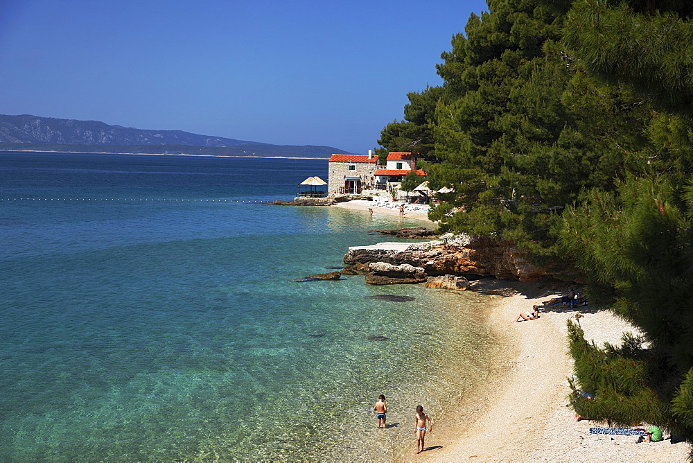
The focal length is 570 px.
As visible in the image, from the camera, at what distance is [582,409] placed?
7.87 meters

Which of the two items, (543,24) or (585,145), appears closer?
(585,145)

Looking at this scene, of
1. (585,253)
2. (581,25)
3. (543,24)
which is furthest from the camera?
(543,24)

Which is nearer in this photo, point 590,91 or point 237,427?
point 590,91

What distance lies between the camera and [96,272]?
33.2 metres

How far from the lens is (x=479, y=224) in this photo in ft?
81.7

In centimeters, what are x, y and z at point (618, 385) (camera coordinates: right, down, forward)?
(367, 208, 764)

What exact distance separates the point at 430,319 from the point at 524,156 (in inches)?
293

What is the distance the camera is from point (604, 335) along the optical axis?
58.7 feet

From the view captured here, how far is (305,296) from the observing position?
27734 mm

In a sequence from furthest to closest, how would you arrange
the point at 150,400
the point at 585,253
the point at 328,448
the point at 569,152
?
the point at 569,152
the point at 150,400
the point at 328,448
the point at 585,253

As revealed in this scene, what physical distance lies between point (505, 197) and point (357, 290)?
8951 mm

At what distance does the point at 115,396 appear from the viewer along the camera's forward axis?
16000mm

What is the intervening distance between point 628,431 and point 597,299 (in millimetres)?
3845

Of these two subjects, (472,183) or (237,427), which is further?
(472,183)

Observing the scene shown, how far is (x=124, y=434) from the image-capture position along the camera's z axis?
13.8 m

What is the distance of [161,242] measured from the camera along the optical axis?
1789 inches

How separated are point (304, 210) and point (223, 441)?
200 feet

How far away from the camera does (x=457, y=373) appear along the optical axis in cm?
1744

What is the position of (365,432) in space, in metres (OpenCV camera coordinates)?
(0.46, 4.88, 13.76)

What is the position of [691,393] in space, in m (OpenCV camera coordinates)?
(3.90, 1.83, 6.40)

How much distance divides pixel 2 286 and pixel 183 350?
15508mm

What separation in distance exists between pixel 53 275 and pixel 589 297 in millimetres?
30748
